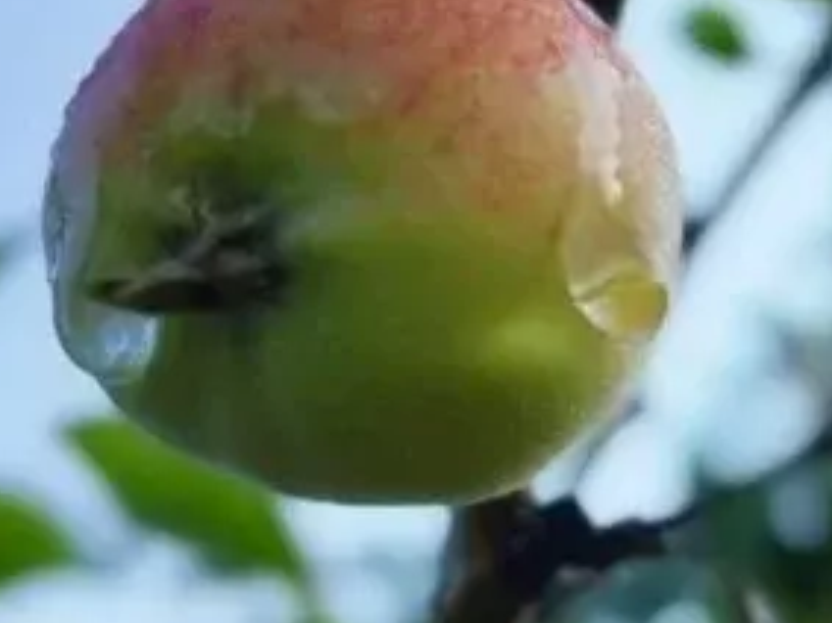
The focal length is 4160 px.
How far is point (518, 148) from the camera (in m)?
0.291
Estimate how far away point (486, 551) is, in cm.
34.4
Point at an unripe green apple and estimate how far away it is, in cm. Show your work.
Pixel: (363, 215)
Endpoints: (45, 204), (674, 227)
Apparent span = √((674 - 45)² + (227 - 204)²) = 629 px
Actual span ≈ 4.4 cm
Distance from the camera = focal length · actual span / apparent span = 4160 · 4.4 / 629 = 29.1 cm
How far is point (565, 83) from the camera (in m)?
0.297
